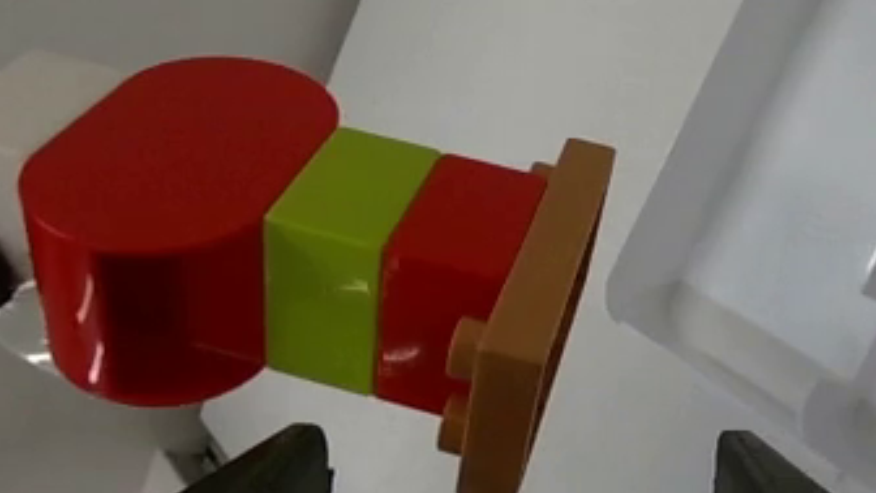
[request] Is the lime green brick inside 2 centimeters of the manipulator's finger tips?
[reply] no
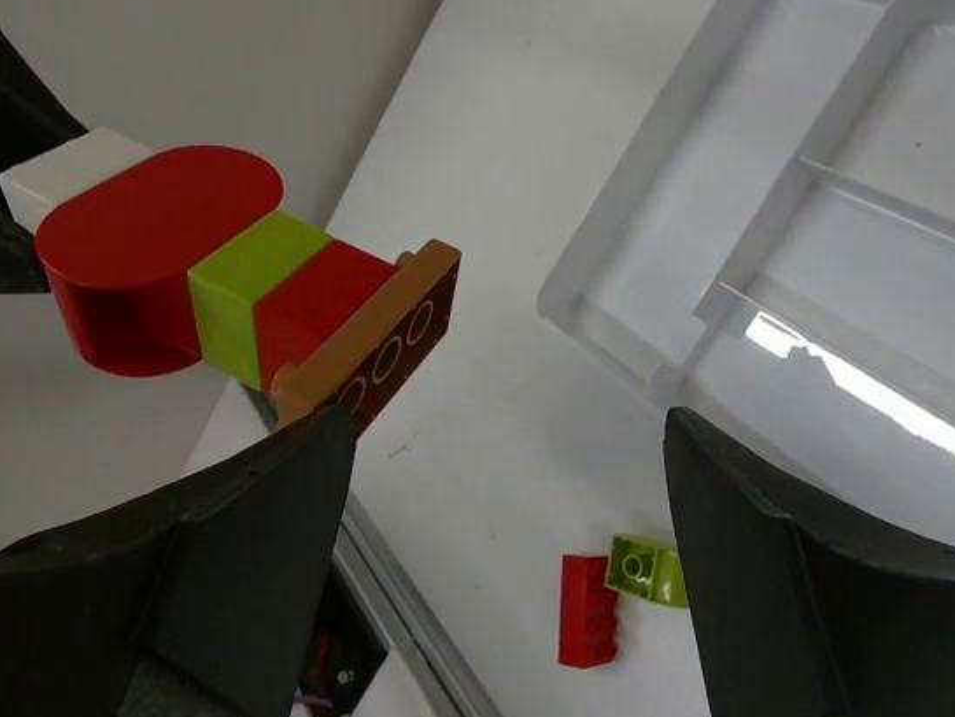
[request] Is the red lego @ (589, 621) inside 70 centimeters of the manipulator's finger tips?
[reply] yes
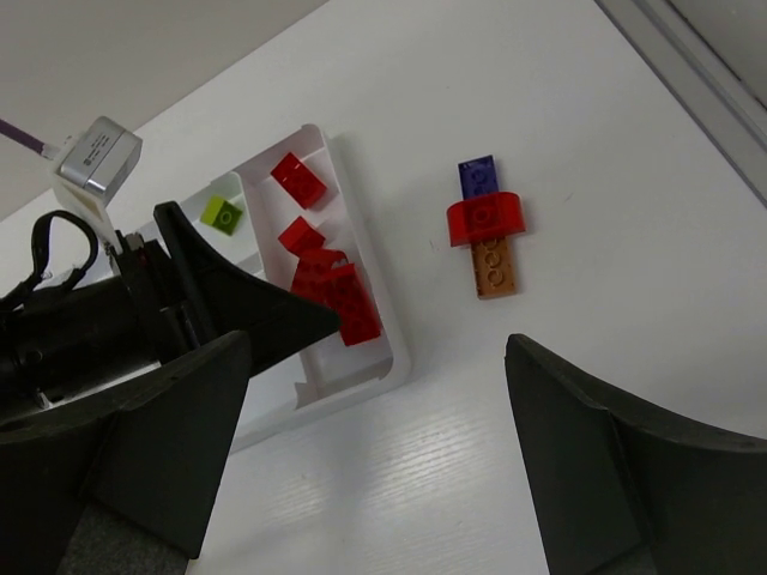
[request] Is the dark blue brick @ (477, 173) inside 46 centimeters of the manipulator's finger tips?
[reply] yes
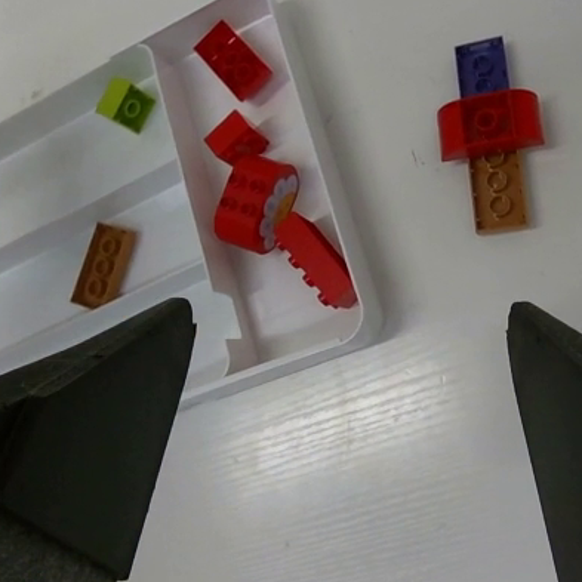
[request] Is the blue brick @ (480, 62) inside 20 centimeters of the manipulator's finger tips?
[reply] no
